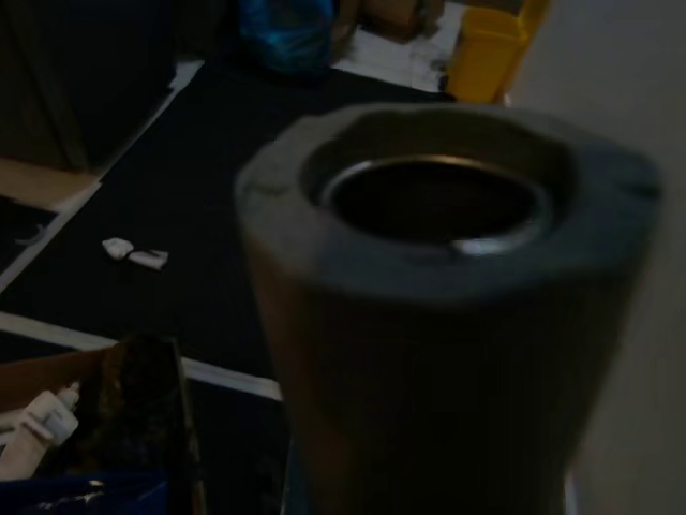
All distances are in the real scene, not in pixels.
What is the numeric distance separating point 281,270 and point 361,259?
1.2 cm

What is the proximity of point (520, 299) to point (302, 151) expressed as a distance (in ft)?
0.154

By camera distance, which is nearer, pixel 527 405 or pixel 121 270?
pixel 527 405

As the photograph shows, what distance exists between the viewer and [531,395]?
0.074m

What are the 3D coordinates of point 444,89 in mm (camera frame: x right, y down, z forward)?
(381, -626, 1661)

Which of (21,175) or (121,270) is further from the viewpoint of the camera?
(21,175)

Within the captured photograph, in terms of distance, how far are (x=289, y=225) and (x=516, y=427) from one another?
0.053 metres

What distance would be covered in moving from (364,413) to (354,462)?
0.049 feet

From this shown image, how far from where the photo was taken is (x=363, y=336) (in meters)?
0.067

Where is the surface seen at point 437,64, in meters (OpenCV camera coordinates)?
(0.390, -0.786, 1.815)

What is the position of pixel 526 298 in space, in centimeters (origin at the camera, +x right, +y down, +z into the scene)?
(2.6, 0.6, 6.2)

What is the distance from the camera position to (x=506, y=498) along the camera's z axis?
8.8cm

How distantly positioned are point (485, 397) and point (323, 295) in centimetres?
3.2

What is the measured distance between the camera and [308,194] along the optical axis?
8.0 cm

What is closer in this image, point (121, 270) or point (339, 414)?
point (339, 414)

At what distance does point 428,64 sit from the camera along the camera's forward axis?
1801mm

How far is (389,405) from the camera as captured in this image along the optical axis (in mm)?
74

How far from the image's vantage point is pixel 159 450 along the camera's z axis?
1.728 feet

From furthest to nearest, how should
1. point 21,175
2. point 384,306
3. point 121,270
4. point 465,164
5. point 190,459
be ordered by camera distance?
point 21,175 > point 121,270 > point 190,459 > point 465,164 > point 384,306

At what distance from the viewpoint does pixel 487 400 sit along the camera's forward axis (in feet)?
0.238

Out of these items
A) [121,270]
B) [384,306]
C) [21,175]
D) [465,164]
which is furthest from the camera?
[21,175]

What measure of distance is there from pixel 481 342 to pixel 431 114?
0.049 m

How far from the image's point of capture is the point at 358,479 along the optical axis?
8.7cm
